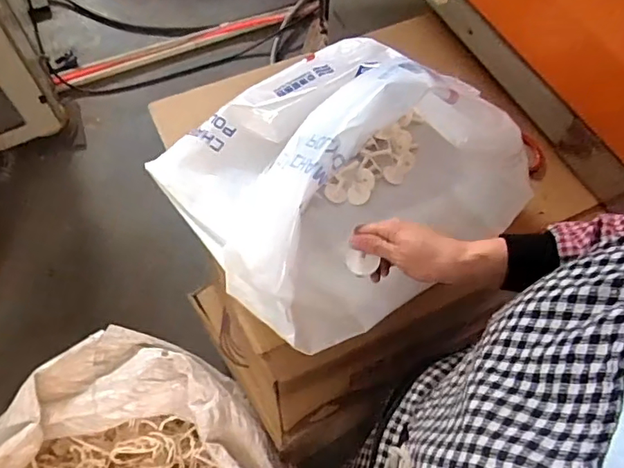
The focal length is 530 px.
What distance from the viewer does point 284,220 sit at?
1.870 ft

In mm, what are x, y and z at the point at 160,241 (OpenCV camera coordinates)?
(-602, 32, 2095)

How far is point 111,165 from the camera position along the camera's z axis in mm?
2177

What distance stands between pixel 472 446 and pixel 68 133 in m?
2.224

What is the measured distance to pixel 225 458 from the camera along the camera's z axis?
0.927 meters

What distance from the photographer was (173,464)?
1.110 meters

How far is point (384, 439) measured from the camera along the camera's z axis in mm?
497

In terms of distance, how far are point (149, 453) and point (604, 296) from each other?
3.474 feet

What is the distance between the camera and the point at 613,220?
18.21 inches

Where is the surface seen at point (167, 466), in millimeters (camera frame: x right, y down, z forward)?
(-301, 486, 1103)

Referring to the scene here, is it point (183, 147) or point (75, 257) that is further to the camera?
point (75, 257)

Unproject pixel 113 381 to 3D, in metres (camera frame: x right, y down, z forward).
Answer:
(-0.372, 0.276, 0.993)

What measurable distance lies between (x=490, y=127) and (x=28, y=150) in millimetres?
1879

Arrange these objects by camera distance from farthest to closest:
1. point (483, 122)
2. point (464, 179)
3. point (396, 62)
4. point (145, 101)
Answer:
point (145, 101)
point (464, 179)
point (483, 122)
point (396, 62)

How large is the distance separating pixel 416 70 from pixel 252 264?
0.292 meters

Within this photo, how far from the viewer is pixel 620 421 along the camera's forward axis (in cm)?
24.0

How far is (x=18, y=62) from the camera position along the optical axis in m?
1.590

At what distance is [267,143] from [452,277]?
42.3 cm

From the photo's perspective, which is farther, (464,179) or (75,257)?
(75,257)

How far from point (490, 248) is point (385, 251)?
99 mm

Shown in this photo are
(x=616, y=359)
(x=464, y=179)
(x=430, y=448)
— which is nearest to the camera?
(x=616, y=359)

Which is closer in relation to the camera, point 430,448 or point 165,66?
point 430,448

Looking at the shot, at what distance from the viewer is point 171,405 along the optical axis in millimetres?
1020
